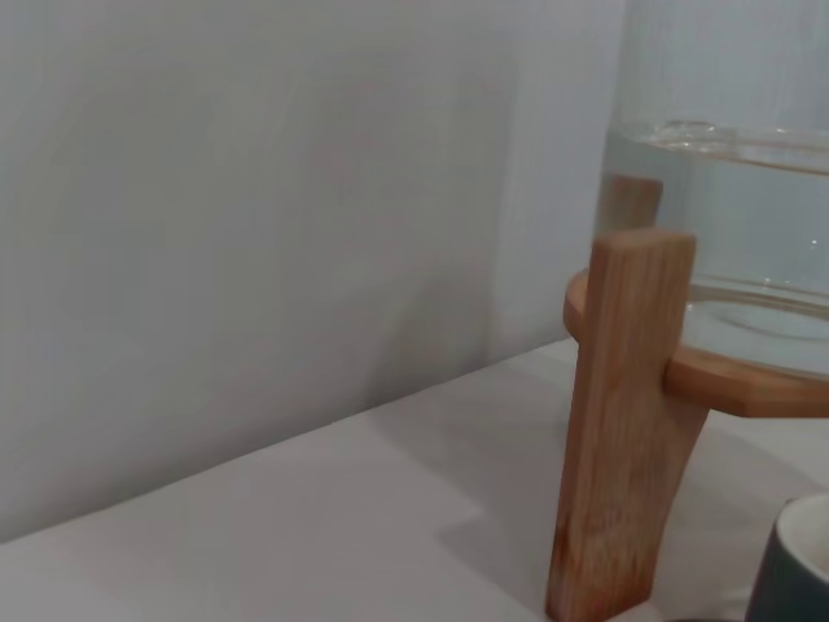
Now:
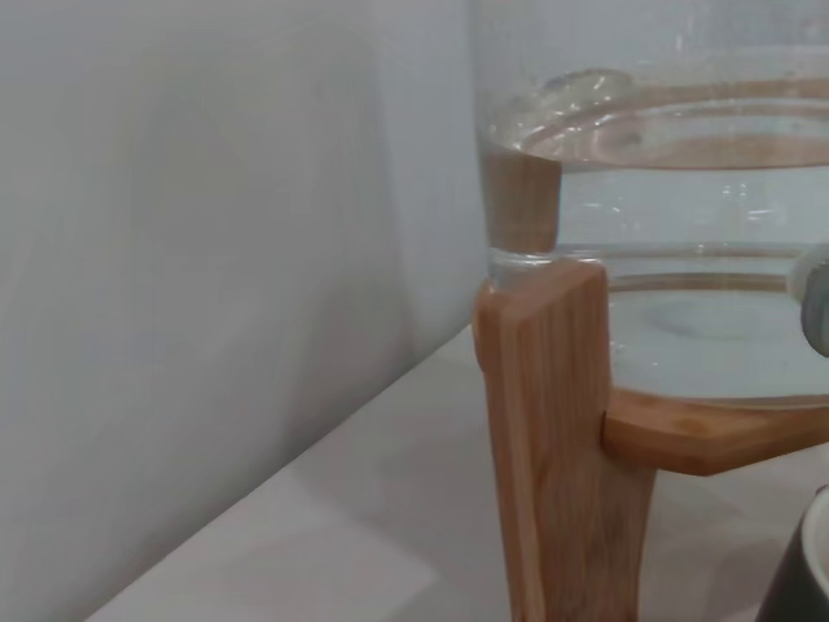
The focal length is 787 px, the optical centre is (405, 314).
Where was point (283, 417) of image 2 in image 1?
[370, 373]
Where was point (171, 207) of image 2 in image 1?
[337, 164]
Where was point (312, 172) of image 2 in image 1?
[446, 172]
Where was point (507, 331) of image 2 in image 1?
[615, 256]
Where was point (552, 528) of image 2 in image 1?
[611, 435]
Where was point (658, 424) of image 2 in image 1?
[713, 370]
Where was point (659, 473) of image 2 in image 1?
[692, 485]
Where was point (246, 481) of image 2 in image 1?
[328, 417]
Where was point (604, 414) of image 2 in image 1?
[670, 358]
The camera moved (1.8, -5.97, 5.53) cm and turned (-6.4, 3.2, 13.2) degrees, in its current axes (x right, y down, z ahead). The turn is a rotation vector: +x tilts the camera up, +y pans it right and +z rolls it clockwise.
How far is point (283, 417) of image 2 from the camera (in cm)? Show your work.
Match in image 1: (370, 373)
Lens distortion: small
Without the rotation = (370, 373) rotated by (6.4, -3.2, -13.2) degrees = (331, 297)
Disparity in y = 297 - 417 = -120 px
Pixels from centre = 297 - 314 = -17 px
Depth = (focal length · move down - pixels from centre · move ahead) / disparity = (787 · (-5.97) - (-17) · 5.53) / (-120) = (-4698.39 - (-94.01)) / (-120) = -4604.38 / (-120) = 38.4 cm
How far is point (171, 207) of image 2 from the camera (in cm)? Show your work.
Match in image 1: (337, 164)
Lens distortion: small
Without the rotation = (337, 164) rotated by (6.4, -3.2, -13.2) degrees = (246, 95)
Disparity in y = 95 - 207 = -112 px
Pixels from centre = 95 - 314 = -219 px
Depth = (focal length · move down - pixels from centre · move ahead) / disparity = (787 · (-5.97) - (-219) · 5.53) / (-112) = (-4698.39 - (-1211.07)) / (-112) = -3487.32 / (-112) = 31.1 cm
